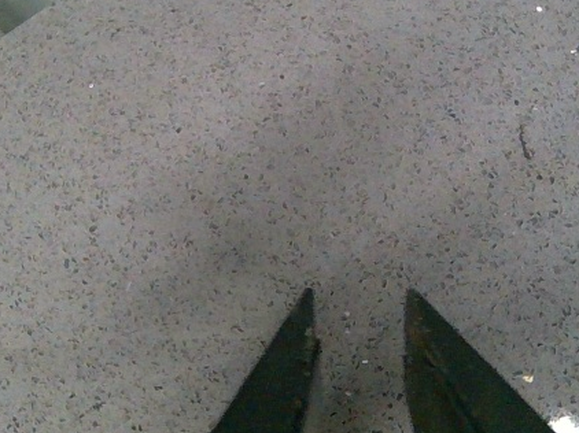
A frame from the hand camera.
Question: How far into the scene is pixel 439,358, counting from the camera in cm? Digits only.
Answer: 8.0

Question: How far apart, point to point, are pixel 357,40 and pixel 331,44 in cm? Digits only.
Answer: 1.3

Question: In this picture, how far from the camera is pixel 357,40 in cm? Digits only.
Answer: 26.5

